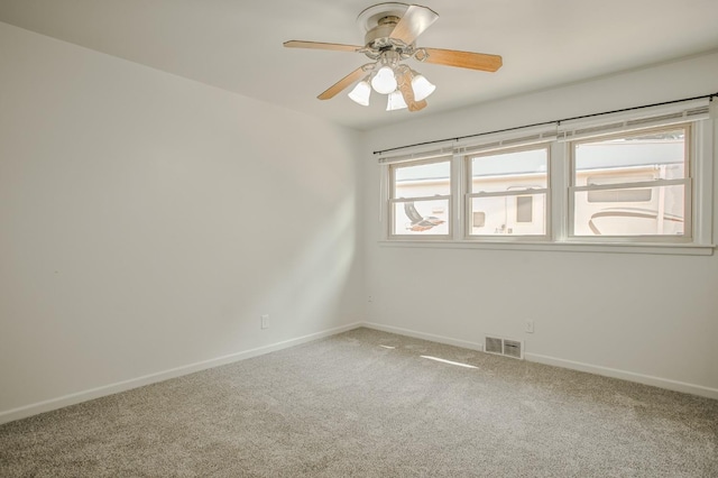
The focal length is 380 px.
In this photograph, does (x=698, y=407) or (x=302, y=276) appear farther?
(x=302, y=276)

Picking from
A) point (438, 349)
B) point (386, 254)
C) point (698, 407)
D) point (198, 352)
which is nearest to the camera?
point (698, 407)

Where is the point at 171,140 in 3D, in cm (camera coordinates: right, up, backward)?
(-148, 77, -301)

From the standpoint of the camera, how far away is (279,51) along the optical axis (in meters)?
2.59

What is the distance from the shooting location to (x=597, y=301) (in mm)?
3090

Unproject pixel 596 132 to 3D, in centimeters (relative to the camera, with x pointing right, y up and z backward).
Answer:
(190, 85, -307)

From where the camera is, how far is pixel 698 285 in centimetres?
268

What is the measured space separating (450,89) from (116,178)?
2716 mm

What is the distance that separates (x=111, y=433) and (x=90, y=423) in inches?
8.9

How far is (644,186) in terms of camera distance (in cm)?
292

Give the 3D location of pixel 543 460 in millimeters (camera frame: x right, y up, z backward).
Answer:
(928, -1114, -1922)

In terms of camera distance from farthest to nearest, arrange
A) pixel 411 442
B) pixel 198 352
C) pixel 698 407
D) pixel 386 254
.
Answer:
pixel 386 254 → pixel 198 352 → pixel 698 407 → pixel 411 442

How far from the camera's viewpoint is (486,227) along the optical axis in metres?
3.80

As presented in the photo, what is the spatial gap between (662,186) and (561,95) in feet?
3.49

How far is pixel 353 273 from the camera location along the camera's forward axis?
4605 mm

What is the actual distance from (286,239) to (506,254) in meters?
2.13

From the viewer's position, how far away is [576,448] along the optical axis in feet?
6.66

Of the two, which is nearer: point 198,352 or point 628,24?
point 628,24

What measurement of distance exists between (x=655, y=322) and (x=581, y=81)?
197cm

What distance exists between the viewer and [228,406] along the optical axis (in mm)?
2504

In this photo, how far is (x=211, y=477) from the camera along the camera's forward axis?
5.83ft

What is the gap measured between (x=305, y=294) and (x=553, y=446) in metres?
2.59
